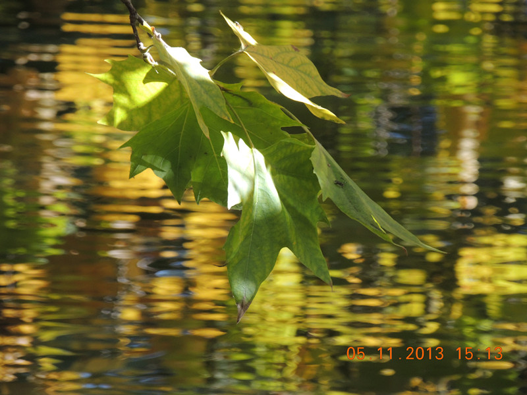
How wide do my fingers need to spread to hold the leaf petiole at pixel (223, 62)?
3 mm

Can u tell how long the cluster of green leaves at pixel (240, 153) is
316 mm

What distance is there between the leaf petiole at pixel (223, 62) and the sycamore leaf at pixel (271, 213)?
136 mm

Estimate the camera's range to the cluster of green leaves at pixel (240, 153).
765 mm

